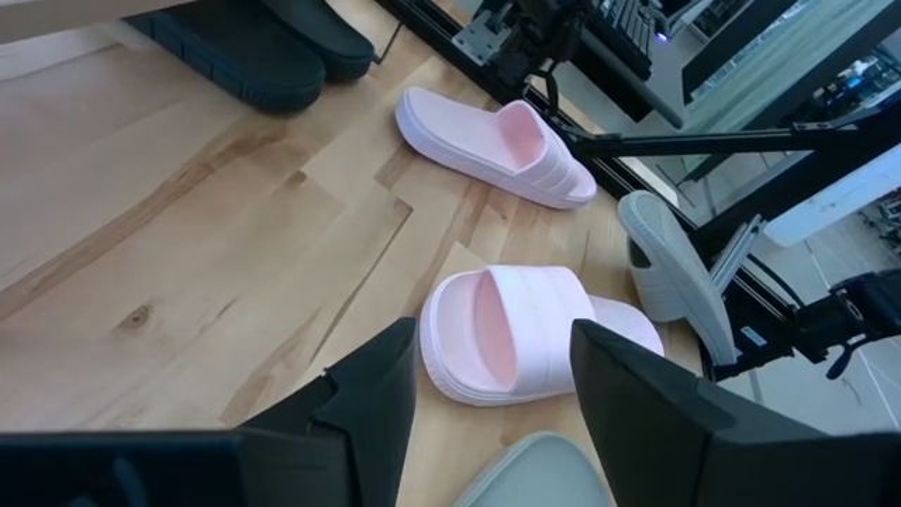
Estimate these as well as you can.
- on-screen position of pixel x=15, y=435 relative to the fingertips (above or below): Below
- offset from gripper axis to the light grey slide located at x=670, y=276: Right by 203 mm, down by 117 mm
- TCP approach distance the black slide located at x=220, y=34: 273 mm
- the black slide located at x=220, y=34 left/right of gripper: Left
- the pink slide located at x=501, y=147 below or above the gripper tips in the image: Above
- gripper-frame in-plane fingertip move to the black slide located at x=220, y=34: Left by 184 mm, up by 96 mm
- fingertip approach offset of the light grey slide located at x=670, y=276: 322 mm
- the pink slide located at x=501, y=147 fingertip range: 393 mm
